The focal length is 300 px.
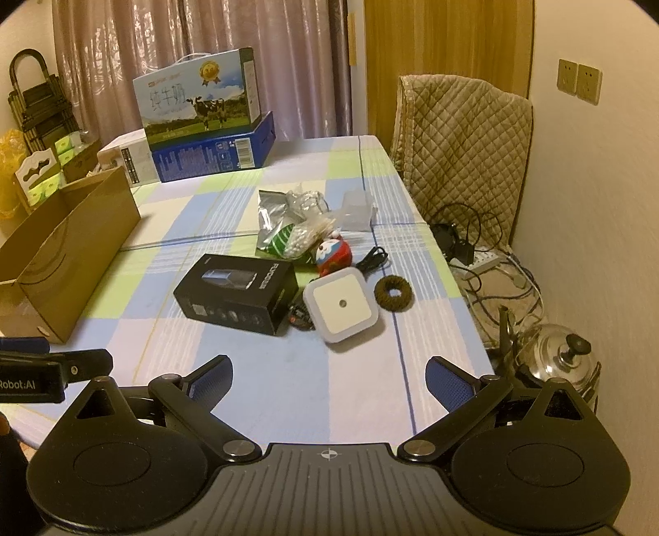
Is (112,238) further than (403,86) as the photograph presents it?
No

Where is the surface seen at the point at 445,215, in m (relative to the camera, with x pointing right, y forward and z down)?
(0.363, 0.891, -0.216)

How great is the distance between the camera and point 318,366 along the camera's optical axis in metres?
0.303

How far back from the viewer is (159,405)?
74 millimetres

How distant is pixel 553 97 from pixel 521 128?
15.7cm

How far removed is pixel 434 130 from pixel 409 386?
2.332 ft

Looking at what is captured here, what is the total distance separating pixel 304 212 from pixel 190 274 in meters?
0.185

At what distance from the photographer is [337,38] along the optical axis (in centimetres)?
116.3

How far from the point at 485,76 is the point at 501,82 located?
0.197ft

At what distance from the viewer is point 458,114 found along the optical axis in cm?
68.7

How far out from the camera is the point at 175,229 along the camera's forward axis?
1.703 feet

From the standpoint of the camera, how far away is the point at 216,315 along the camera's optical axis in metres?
0.336

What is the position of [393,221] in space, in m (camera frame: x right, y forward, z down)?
(0.108, 0.487, -0.105)

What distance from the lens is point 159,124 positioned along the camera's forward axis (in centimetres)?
57.8

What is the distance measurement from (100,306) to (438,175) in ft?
2.817

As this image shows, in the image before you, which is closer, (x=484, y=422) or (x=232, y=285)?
(x=484, y=422)

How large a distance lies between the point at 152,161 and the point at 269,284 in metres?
0.597

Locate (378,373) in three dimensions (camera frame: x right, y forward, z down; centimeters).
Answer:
(5.0, 29.2, 8.6)

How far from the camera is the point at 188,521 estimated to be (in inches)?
1.38

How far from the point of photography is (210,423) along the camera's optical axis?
0.065 m

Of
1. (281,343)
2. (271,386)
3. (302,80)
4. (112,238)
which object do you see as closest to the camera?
(271,386)

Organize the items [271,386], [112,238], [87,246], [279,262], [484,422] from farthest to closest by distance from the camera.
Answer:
[112,238] > [87,246] > [279,262] > [271,386] > [484,422]

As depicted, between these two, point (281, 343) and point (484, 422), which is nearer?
point (484, 422)
